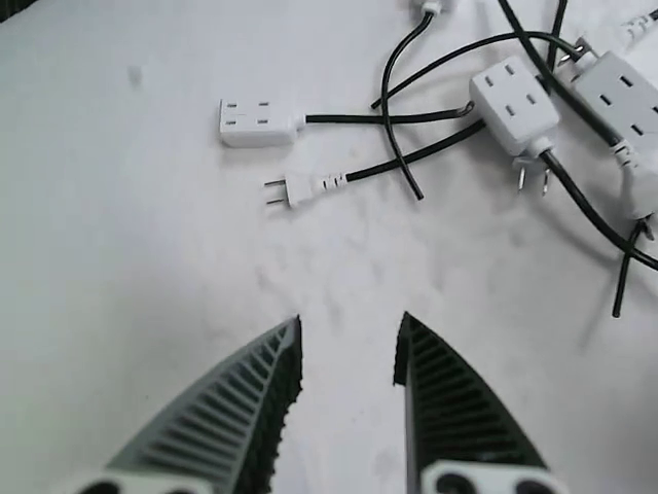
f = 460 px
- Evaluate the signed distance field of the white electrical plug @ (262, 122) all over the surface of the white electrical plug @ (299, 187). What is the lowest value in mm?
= 20
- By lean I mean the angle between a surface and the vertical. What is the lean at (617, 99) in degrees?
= 78
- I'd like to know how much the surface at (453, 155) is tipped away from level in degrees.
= 0
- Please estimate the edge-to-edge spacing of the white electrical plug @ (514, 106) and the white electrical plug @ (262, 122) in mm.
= 102
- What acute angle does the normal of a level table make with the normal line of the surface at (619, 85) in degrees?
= 8
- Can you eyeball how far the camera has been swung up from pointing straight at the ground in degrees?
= 19
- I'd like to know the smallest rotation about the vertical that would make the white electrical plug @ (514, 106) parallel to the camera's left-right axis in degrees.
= 65
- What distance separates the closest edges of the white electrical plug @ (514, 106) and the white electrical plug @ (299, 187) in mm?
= 84
